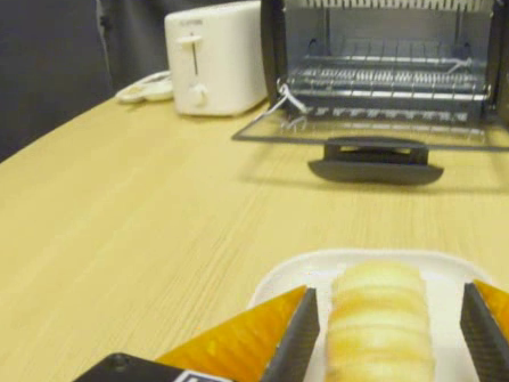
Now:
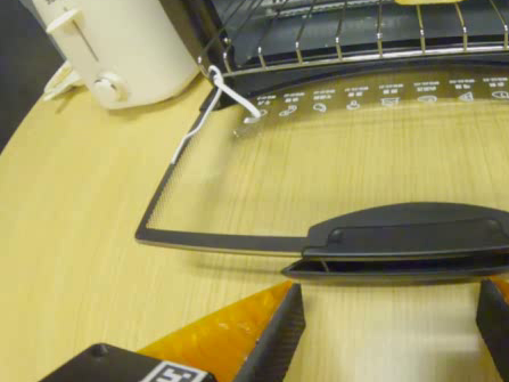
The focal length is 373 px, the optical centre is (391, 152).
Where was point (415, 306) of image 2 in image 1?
[369, 202]
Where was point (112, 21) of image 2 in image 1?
[221, 52]
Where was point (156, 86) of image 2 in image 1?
[227, 103]
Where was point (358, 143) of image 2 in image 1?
hidden
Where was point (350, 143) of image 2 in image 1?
hidden
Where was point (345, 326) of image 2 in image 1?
[329, 208]
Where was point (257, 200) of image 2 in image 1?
[287, 162]
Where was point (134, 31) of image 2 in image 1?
[229, 64]
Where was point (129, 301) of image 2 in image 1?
[183, 200]
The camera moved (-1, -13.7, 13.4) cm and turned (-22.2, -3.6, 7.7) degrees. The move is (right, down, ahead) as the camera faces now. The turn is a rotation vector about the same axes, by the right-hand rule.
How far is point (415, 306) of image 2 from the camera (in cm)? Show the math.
In image 1: (369, 202)
Lens distortion: too large to triangulate
Depth by eye ≈ 14.2 cm
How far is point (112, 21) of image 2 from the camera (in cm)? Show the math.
In image 1: (221, 52)
Lens distortion: too large to triangulate
Depth by eye ≈ 18.4 cm
